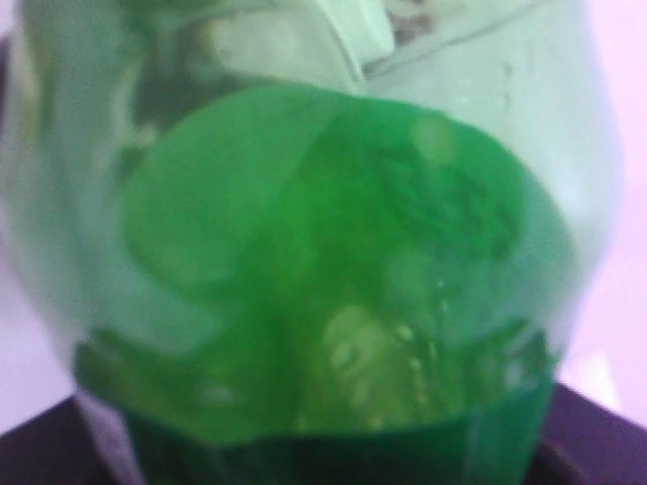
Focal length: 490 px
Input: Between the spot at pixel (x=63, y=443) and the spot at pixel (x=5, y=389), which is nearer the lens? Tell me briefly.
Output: The spot at pixel (x=63, y=443), I think.
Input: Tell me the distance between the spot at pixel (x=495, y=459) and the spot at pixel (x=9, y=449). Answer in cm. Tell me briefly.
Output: 6.3 cm or so.
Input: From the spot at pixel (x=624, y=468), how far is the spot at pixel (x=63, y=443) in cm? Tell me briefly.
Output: 6.8 cm
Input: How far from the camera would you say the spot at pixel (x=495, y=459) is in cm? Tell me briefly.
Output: Estimated at 6.7 cm.
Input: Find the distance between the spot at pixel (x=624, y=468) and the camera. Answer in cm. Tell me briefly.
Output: Maybe 5.5 cm.
